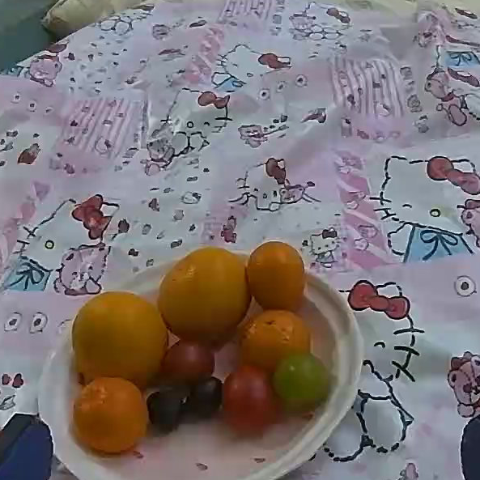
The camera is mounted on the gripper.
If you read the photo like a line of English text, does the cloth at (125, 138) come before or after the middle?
before

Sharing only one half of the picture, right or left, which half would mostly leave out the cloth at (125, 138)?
right

